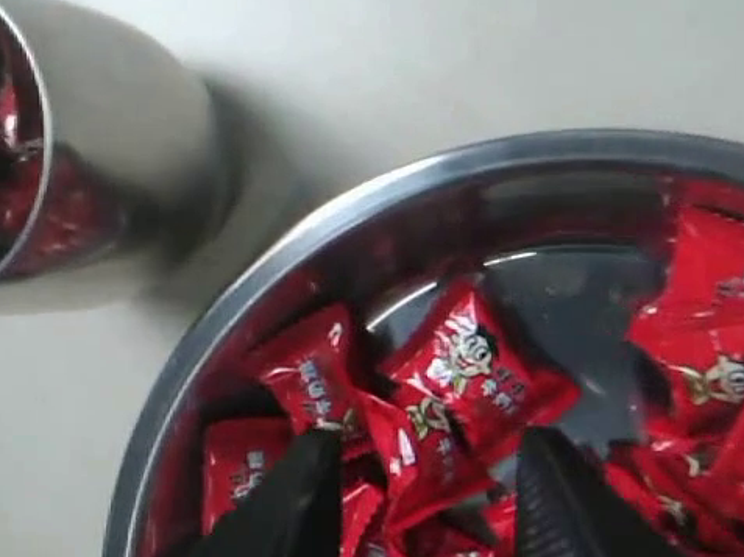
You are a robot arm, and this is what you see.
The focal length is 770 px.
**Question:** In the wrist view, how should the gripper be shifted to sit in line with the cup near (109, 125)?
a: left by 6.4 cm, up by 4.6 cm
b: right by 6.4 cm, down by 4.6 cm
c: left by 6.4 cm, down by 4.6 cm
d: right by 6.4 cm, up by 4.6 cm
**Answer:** a: left by 6.4 cm, up by 4.6 cm

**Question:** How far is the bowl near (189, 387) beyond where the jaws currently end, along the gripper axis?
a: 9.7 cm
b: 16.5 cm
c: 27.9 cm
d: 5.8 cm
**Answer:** d: 5.8 cm

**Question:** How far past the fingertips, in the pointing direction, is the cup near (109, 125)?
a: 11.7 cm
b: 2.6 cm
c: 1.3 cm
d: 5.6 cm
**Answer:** d: 5.6 cm

